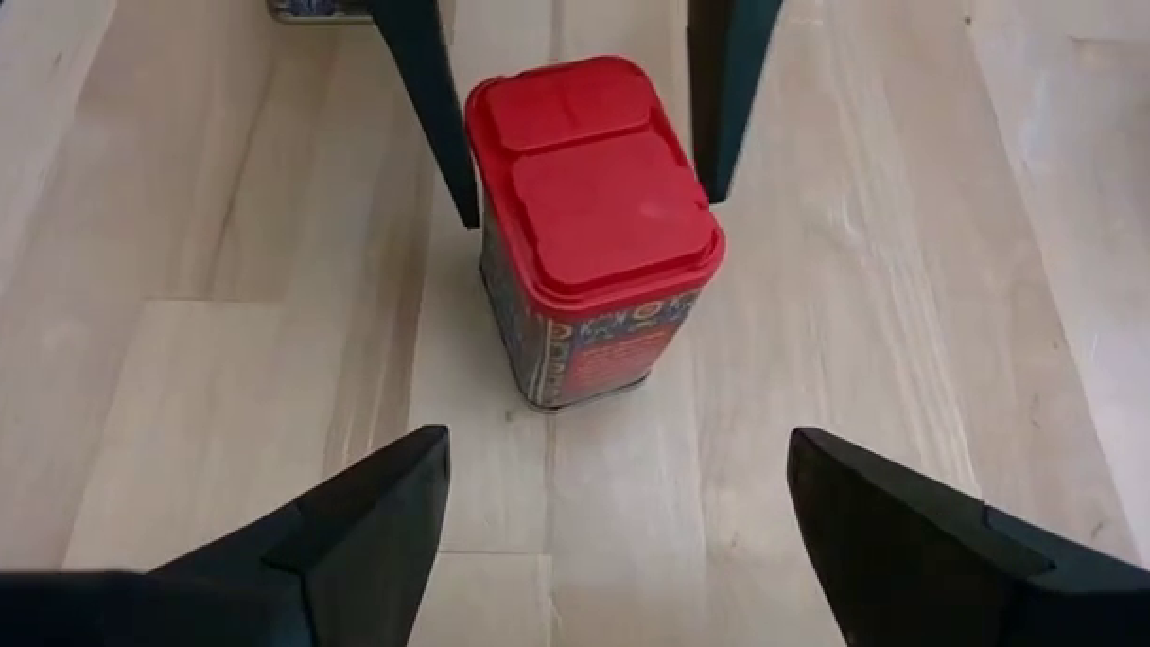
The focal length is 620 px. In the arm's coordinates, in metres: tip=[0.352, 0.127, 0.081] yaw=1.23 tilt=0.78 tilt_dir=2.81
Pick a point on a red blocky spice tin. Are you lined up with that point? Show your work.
Red blocky spice tin: at (602, 233)
Going straight down, the gripper lands at: (594, 522)
Offset right in the image ≈ -0.002 m
Offset up in the image ≈ 0.048 m
Image right, in the arm's axes = (cos(yaw), sin(yaw)) = (cos(1.23), sin(1.23)) = (0.334, 0.942)
Image up, in the arm's axes = (-sin(yaw), cos(yaw)) = (-0.942, 0.334)
Move = offset right × image right + offset up × image up = -0.002 × (0.334, 0.942) + 0.048 × (-0.942, 0.334) = (-0.046, 0.014) m
Goal = tip + move = (0.352, 0.127) + (-0.046, 0.014) = (0.306, 0.141) m
Distance to move = √((-0.046)² + 0.014²) = 0.048 m
Lined up (within 0.02 m)? 0.048 ≥ 0.02, so no
